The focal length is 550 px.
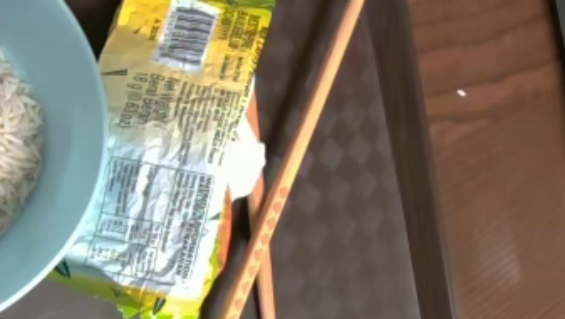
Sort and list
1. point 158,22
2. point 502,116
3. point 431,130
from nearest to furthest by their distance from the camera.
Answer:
point 158,22 < point 431,130 < point 502,116

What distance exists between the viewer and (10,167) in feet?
0.618

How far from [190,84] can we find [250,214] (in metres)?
0.066

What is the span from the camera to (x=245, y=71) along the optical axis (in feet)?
0.642

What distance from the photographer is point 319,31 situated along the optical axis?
269 mm

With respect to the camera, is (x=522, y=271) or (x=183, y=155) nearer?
(x=183, y=155)

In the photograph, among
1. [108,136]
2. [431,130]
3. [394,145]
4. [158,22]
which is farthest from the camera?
[431,130]

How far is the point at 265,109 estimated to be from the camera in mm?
251

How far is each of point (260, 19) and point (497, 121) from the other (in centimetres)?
19.1

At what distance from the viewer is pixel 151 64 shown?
192mm

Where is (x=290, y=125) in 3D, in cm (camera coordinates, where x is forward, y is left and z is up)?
(25.6, -0.4, 1.6)

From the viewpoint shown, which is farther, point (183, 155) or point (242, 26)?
point (242, 26)

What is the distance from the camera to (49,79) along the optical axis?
7.23 inches

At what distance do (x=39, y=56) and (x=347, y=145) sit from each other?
0.145 metres

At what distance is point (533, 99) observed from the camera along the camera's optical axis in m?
0.357

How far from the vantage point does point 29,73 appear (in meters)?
0.190

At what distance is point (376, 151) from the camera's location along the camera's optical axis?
0.921ft

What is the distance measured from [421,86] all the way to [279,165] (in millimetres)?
104

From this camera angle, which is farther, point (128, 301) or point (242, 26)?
point (242, 26)

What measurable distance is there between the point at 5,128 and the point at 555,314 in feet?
1.132

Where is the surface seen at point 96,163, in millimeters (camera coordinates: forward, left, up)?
(168, 56, -2)

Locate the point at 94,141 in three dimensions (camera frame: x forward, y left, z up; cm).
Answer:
(17.0, 5.7, 0.5)

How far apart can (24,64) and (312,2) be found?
136mm
